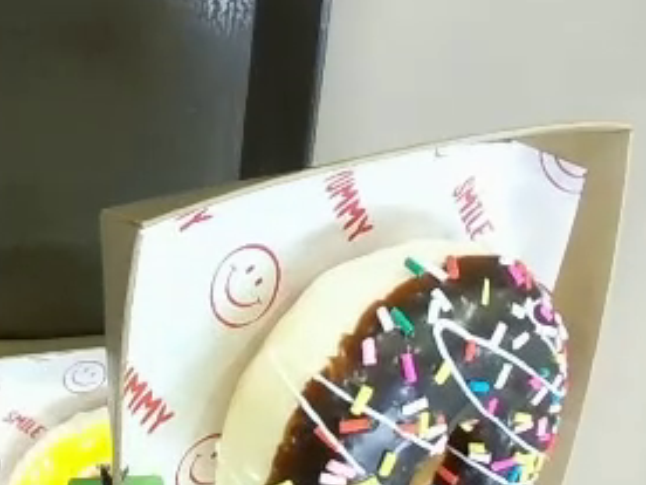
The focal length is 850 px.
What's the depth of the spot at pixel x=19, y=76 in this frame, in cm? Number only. 28.2
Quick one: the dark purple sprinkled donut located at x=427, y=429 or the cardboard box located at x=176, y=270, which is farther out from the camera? dark purple sprinkled donut
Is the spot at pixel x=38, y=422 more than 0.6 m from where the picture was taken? no
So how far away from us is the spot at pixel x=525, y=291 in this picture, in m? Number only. 0.182
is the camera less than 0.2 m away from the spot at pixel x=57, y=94 no
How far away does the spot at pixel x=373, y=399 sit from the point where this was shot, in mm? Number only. 162
